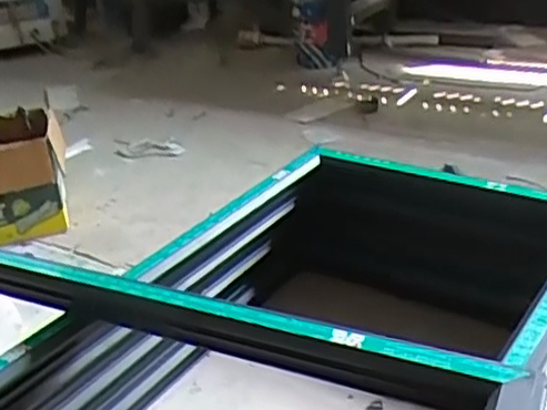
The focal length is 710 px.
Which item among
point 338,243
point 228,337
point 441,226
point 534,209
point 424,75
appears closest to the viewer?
point 228,337

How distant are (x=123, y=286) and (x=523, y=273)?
0.69m

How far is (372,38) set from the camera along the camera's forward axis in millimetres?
2724

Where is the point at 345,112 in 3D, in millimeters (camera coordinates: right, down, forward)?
(224, -289, 2220)

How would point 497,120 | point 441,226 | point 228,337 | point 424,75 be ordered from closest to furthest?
point 228,337
point 441,226
point 497,120
point 424,75

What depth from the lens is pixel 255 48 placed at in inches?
109.18

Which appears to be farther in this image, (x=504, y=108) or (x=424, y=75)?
(x=424, y=75)

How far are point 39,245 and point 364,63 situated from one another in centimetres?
142.1

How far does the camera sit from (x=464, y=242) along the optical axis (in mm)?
1211

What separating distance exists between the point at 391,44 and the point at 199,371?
1.82m

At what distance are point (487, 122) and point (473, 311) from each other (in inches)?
30.82

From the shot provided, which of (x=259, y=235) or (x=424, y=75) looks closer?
(x=259, y=235)

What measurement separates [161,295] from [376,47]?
2.08 meters

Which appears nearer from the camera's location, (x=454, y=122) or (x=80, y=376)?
(x=80, y=376)

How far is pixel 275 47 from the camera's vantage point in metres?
2.76

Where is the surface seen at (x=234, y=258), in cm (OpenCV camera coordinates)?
(-6.9, 9.6, 125.3)

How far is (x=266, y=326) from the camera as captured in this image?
74.2 cm

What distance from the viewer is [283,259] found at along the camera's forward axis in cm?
131.9

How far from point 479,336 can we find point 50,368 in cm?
81.9

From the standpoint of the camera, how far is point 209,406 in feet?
3.63

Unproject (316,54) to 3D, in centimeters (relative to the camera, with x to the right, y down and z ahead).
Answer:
(15.6, -54.3, 256.2)

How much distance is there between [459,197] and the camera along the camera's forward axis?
114.1 cm

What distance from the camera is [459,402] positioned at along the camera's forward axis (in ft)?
2.22
